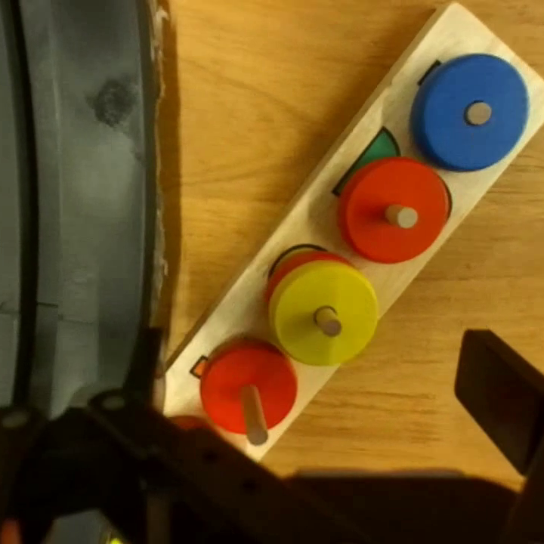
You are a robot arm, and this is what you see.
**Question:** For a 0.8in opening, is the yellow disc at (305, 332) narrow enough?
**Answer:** No

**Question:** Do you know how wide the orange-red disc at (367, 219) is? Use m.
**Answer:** 0.034m

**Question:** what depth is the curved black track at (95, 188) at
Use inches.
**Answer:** 6.5in

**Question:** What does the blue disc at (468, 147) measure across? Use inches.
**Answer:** 1.4in

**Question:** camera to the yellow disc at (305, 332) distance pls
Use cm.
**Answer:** 18.4cm

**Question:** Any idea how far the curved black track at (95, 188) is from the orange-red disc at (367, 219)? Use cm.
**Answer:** 8.7cm

